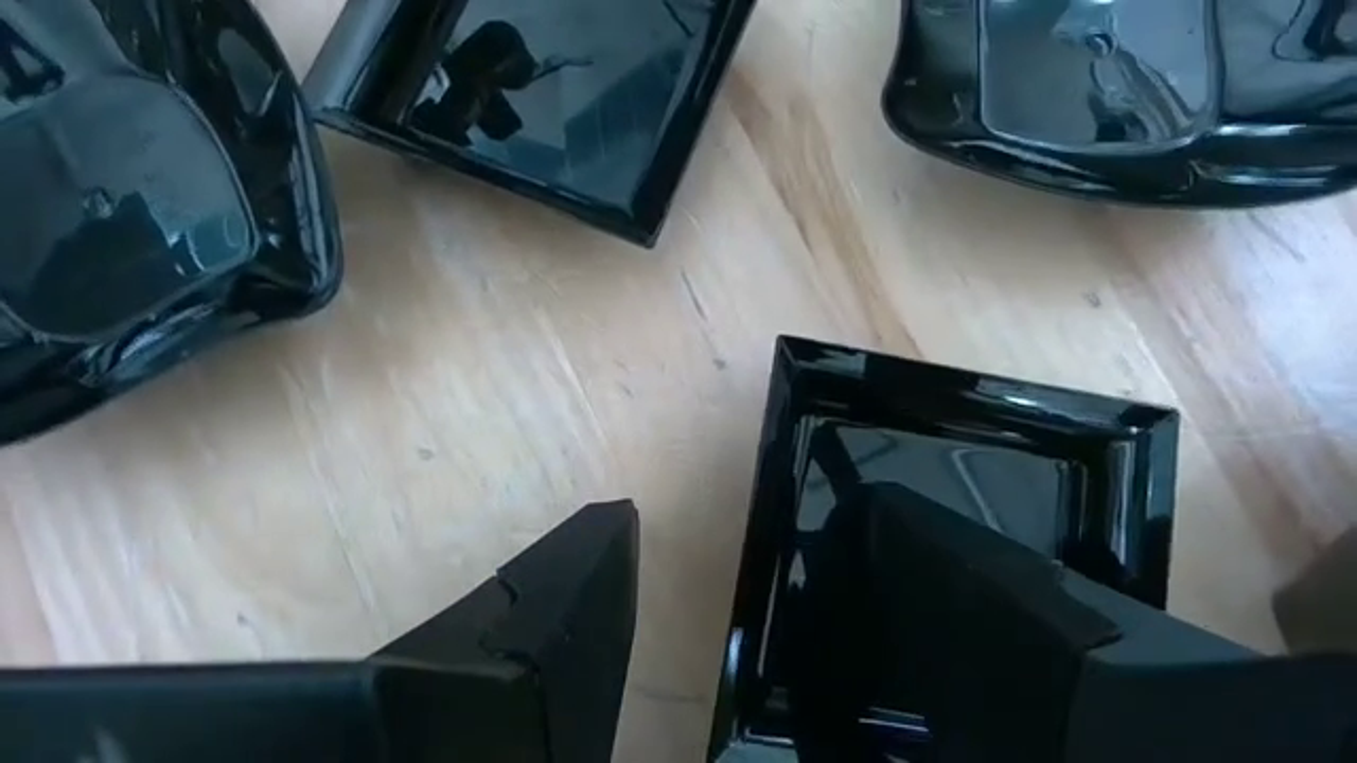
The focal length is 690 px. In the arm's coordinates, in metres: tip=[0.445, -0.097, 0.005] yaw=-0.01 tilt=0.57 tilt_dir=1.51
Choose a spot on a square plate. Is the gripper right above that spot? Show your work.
Square plate: pixel (965, 458)
Spot straight below the gripper: (747, 508)
Offset right in the image ≈ 0.033 m
Offset up in the image ≈ 0.006 m
Image right, in the arm's axes = (cos(yaw), sin(yaw)) = (cos(-0.01), sin(-0.01)) = (1.000, -0.010)
Image up, in the arm's axes = (-sin(yaw), cos(yaw)) = (0.010, 1.000)
Move = offset right × image right + offset up × image up = 0.033 × (1.000, -0.010) + 0.006 × (0.010, 1.000) = (0.033, 0.006) m
New position = tip + move = (0.445, -0.097) + (0.033, 0.006) = (0.478, -0.091) m
Length of the move = √(0.033² + 0.006²) = 0.034 m
Lined up (within 0.02 m)? 0.034 ≥ 0.02, so no
